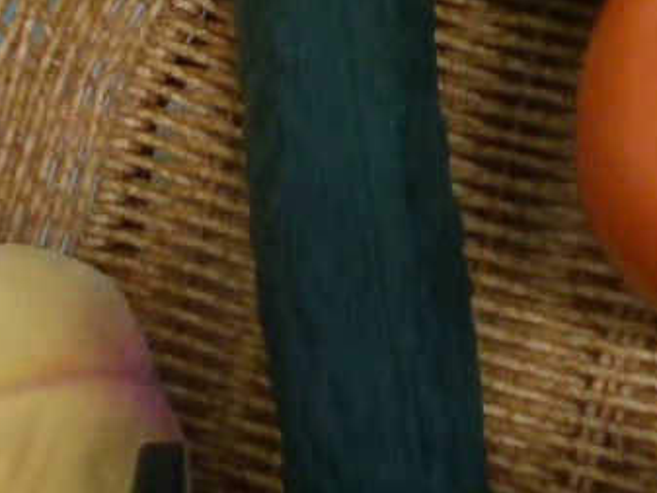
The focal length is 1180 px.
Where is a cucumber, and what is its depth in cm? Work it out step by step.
Location: (363, 281)
Edge pixels: (257, 277), (460, 251)
Size in the image = √((460 − 257)² + (277 − 251)²) = 205 px
True size ≈ 3.9 cm
Distance from the camera = focal length × true size ÷ size in the image = 1180 × 3.9 ÷ 205 = 22.4 cm
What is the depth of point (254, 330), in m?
0.258
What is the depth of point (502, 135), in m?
0.250
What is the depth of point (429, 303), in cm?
21.8
